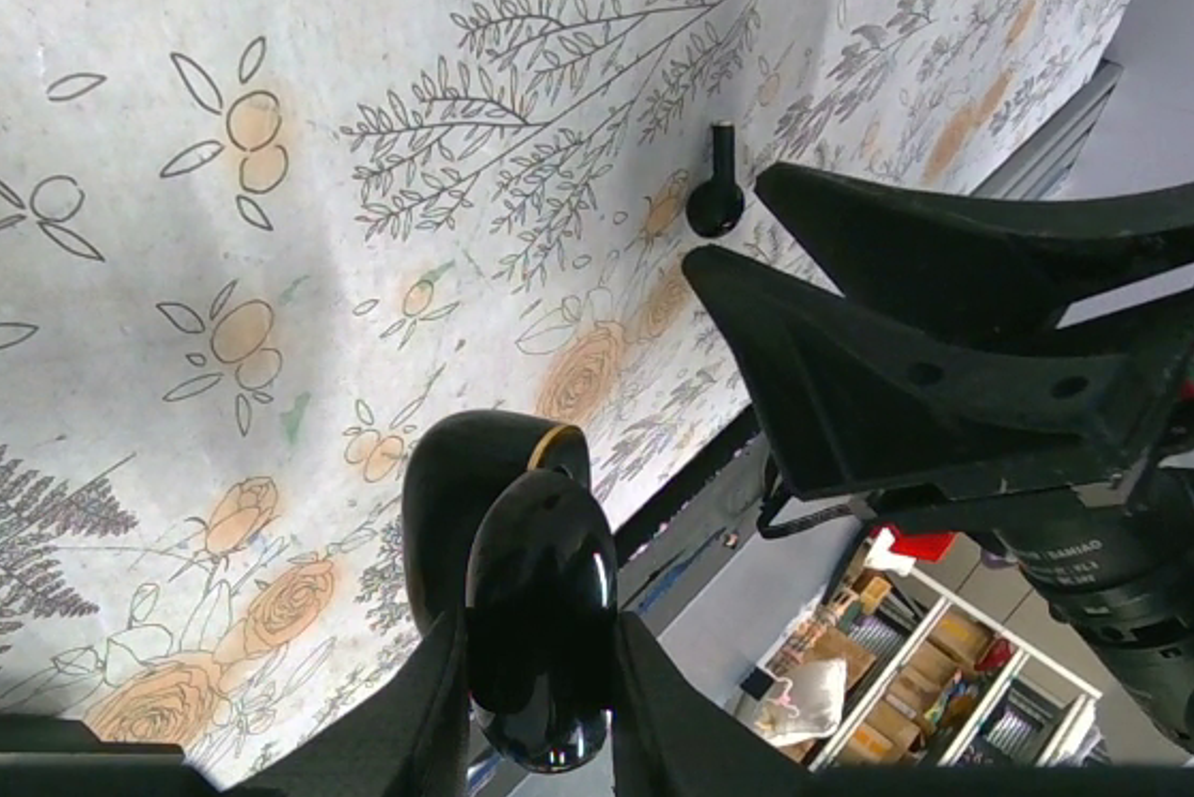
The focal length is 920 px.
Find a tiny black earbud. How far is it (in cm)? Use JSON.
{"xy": [718, 201], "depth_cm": 25.7}
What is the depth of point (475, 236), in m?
0.195
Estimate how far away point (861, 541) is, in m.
1.008
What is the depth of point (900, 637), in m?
4.359
